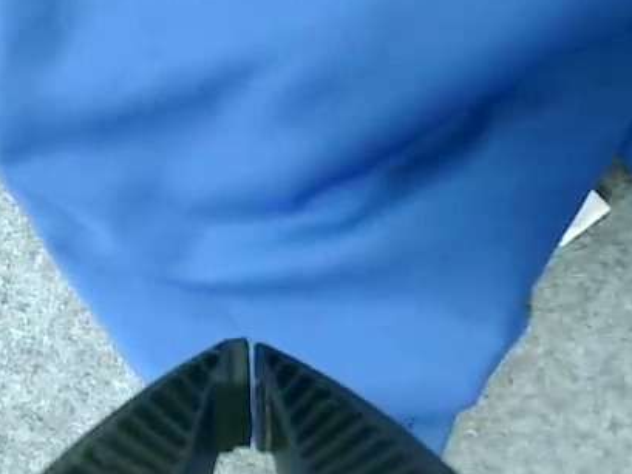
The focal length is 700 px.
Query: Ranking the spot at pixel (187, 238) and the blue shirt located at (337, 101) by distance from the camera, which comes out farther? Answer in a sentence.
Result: The spot at pixel (187, 238) sits farther back.
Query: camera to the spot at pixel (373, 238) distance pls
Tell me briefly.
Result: Roughly 175 mm.
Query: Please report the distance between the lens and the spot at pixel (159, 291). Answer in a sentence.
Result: It's roughly 193 mm from the lens.
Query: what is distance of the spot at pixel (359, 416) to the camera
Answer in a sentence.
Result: It's about 107 mm away.
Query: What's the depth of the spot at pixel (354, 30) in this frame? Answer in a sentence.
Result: I'd estimate 145 mm.
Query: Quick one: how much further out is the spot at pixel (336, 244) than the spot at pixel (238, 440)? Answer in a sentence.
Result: Depth difference is 54 mm.
